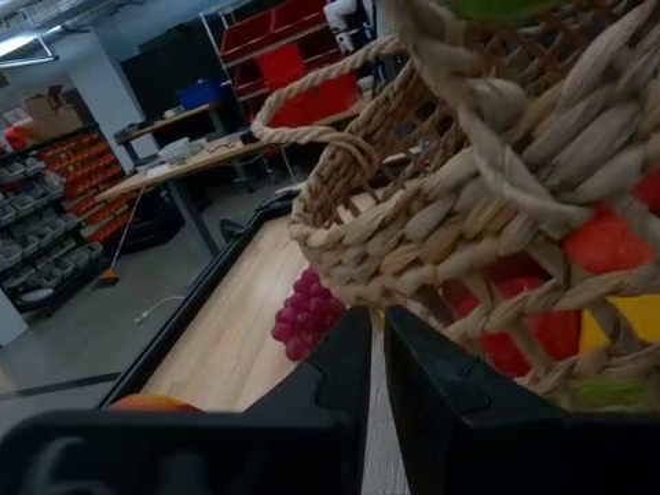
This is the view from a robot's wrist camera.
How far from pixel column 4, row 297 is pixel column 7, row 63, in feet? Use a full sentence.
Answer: The vector from pixel column 7, row 63 to pixel column 4, row 297 has a length of 9.8 ft.
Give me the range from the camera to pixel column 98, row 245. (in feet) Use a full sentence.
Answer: Relative to the camera, pixel column 98, row 245 sits at a depth of 14.4 ft.
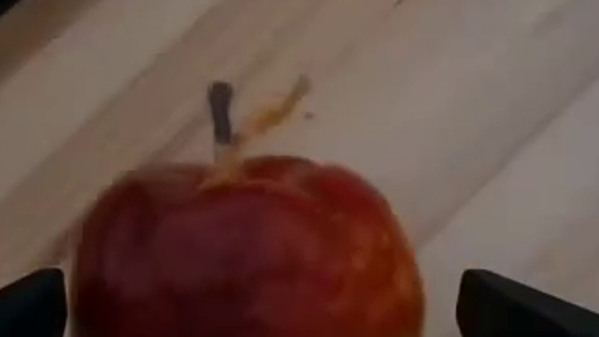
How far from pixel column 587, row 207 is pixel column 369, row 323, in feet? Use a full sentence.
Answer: The vector from pixel column 369, row 323 to pixel column 587, row 207 has a length of 0.3 ft.
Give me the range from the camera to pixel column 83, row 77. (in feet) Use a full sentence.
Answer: Relative to the camera, pixel column 83, row 77 sits at a depth of 0.5 ft.
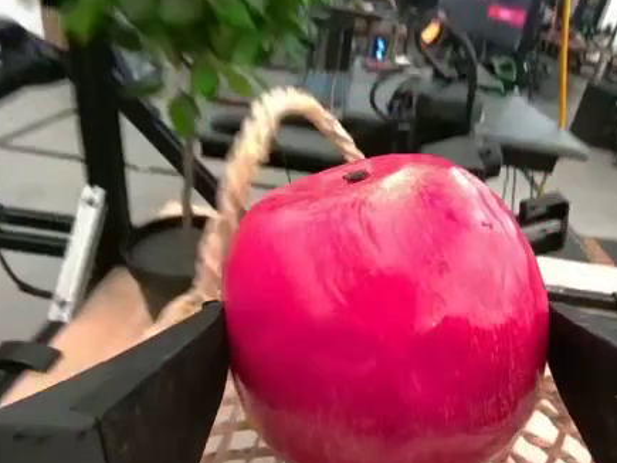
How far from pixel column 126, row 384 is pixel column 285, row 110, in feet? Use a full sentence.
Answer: The vector from pixel column 285, row 110 to pixel column 126, row 384 has a length of 0.6 ft.
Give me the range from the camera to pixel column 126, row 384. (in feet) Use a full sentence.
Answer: Relative to the camera, pixel column 126, row 384 sits at a depth of 0.2 ft.
